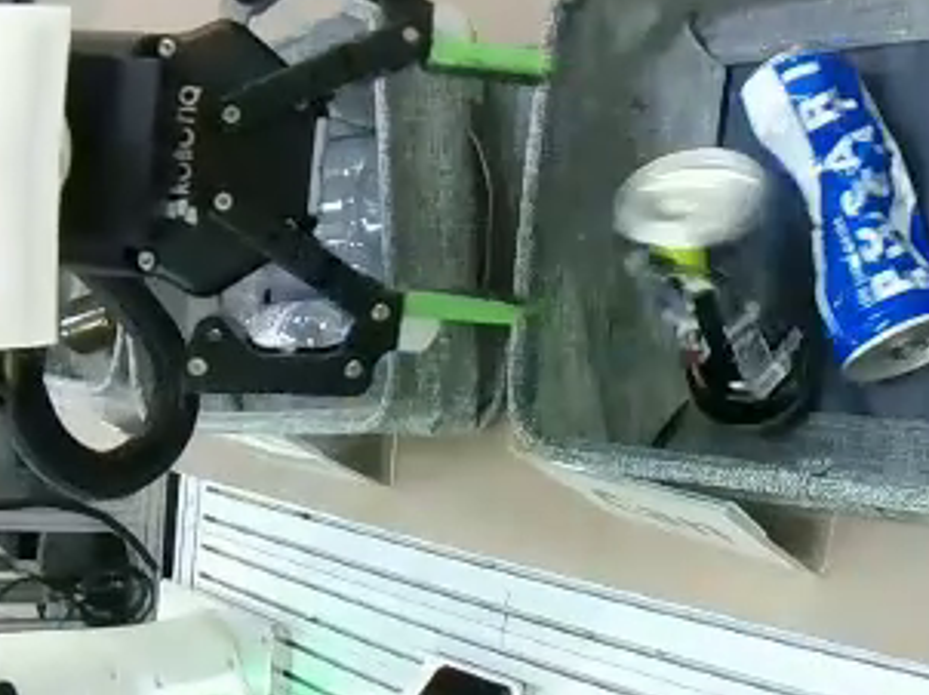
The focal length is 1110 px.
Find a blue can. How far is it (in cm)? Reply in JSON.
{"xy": [890, 315], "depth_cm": 39.4}
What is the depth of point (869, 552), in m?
0.45
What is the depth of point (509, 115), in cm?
59.7
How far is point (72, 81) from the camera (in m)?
0.26
